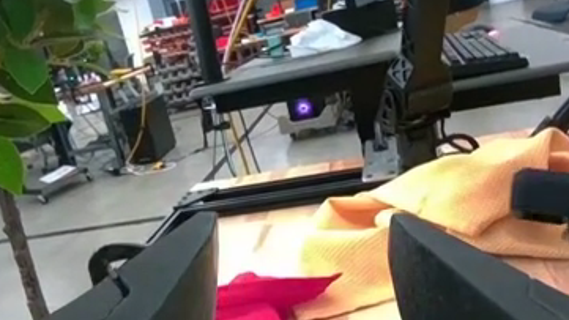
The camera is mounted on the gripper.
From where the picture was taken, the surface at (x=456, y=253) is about 9 cm away.
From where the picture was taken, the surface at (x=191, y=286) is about 8 cm away.
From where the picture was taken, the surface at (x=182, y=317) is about 7 cm away.
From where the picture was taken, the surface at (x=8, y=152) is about 25 cm away.
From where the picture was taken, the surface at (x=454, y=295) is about 8 cm away.
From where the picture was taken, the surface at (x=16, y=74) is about 23 cm away.
